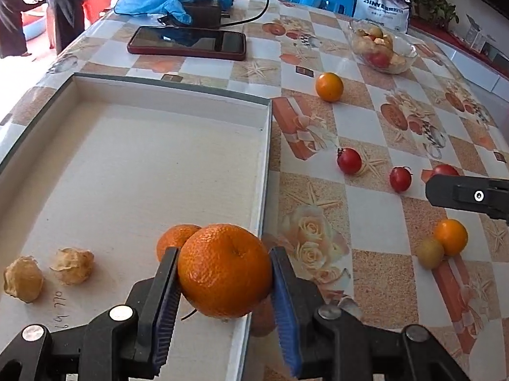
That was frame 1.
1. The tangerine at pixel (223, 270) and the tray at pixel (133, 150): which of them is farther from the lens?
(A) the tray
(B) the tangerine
A
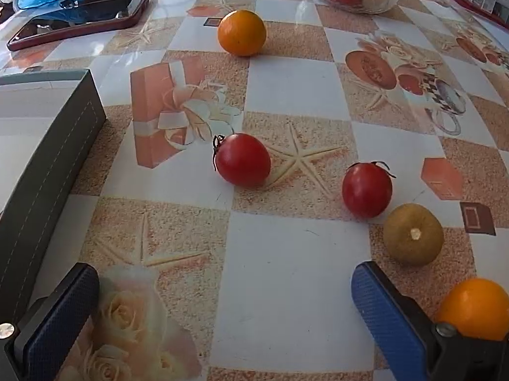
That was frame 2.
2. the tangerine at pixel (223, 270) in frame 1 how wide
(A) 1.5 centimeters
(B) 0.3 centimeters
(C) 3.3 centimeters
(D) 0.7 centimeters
C
